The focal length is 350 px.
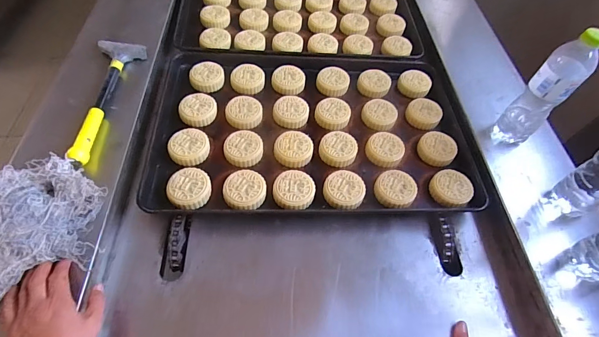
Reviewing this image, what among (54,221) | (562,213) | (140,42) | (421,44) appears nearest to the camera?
(54,221)

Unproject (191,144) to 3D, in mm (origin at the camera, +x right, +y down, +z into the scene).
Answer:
(-194, -43, 631)

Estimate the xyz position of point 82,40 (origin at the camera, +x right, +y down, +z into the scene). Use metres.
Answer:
(-0.451, -0.266, 0.731)

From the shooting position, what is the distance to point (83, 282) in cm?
47.2

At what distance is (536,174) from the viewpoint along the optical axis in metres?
0.637

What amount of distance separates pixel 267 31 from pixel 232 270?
1.987ft

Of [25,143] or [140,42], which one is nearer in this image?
[25,143]

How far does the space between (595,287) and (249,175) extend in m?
0.557

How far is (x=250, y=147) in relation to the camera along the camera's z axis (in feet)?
2.105

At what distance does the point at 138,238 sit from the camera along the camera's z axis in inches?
22.46

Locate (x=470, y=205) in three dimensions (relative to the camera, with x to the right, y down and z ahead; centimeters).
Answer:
(30.1, 6.5, 61.9)

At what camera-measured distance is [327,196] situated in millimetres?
604

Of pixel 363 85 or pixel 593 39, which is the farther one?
pixel 363 85

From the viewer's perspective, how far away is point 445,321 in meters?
0.536

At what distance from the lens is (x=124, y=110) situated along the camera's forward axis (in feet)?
2.205

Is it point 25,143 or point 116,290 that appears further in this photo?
point 25,143

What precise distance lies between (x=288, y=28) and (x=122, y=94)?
0.422 metres

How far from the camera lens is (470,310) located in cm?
54.6

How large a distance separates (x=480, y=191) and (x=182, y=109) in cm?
57.7

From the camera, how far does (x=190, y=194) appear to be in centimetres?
57.4

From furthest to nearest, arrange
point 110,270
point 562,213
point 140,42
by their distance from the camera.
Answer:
1. point 140,42
2. point 562,213
3. point 110,270

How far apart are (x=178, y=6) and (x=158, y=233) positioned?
1.956 feet

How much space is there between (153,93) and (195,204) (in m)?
0.297
